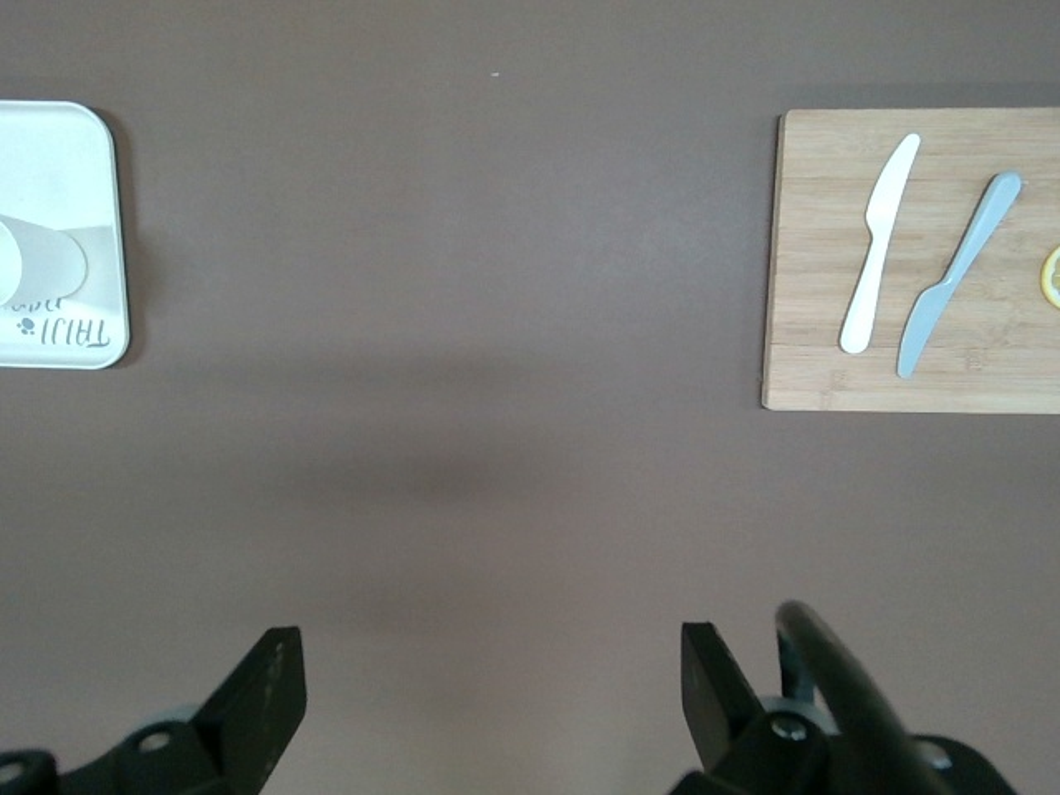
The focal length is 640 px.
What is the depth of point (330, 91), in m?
0.520
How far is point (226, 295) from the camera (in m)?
0.552
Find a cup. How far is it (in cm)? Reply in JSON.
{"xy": [42, 260], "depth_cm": 50.7}
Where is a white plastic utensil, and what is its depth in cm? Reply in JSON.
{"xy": [885, 199], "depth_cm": 50.4}
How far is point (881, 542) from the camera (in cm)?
56.5
